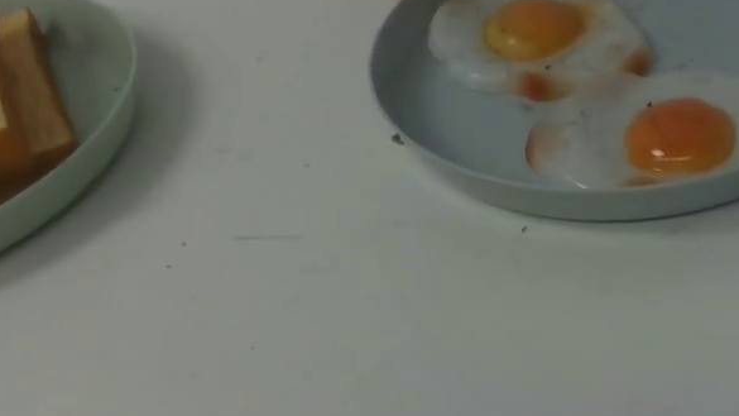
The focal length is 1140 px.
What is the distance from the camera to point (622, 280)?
0.339 metres

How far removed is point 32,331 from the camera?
38.3 cm

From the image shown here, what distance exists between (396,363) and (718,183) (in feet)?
0.366

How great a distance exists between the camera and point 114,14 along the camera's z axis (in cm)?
49.1

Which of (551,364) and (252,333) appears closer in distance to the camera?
(551,364)

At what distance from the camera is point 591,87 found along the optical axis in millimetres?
404

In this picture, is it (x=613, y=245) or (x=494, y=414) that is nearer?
(x=494, y=414)

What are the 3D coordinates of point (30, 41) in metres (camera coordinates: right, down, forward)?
(-0.129, -0.064, 0.485)

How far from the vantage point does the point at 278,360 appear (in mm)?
347

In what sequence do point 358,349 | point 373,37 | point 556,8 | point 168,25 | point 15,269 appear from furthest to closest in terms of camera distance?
1. point 168,25
2. point 373,37
3. point 556,8
4. point 15,269
5. point 358,349

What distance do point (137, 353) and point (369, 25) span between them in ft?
0.612

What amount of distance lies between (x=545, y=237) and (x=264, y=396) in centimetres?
10.0

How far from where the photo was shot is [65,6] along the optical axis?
514mm

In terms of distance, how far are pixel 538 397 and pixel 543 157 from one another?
0.102 meters

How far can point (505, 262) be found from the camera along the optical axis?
0.357m

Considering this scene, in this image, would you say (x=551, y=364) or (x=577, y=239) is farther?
(x=577, y=239)

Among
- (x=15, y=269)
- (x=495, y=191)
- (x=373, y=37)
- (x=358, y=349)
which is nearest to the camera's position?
(x=358, y=349)

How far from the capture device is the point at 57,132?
0.431 meters

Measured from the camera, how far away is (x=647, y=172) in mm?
365

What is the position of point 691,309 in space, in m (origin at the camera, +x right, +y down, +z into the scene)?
(0.093, 0.029, 0.324)

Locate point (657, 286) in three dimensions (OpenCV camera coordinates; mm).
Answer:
(85, 23, 334)

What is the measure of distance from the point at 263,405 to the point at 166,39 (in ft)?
0.740

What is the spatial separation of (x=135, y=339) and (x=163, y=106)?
0.131m
